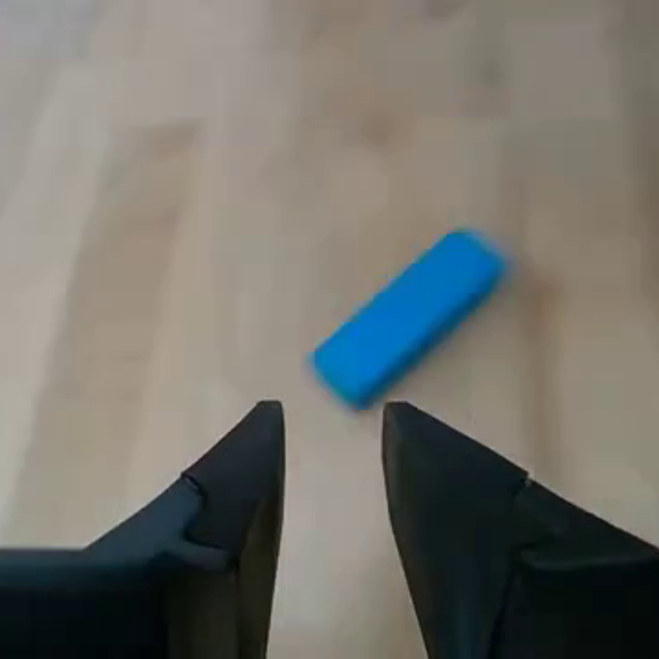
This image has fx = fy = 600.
real length of the short blue block at 367,356 ... 0.078 m
the short blue block at 367,356 span across ... 0.026 m
